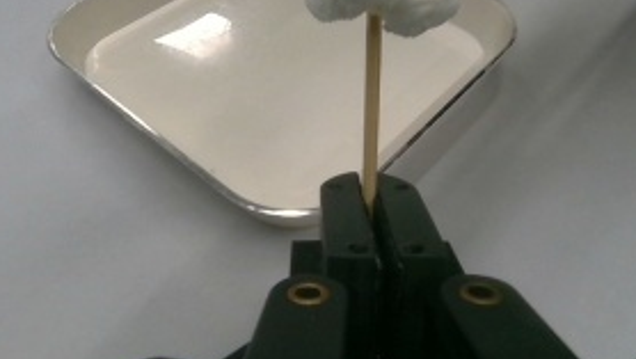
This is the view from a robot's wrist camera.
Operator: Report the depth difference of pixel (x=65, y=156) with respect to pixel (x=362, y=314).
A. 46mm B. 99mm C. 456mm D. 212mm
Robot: B. 99mm
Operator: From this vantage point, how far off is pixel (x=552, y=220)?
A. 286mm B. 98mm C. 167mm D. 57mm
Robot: C. 167mm
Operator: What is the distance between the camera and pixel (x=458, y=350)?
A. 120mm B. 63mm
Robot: B. 63mm
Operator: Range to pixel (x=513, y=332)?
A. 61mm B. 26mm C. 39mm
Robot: A. 61mm
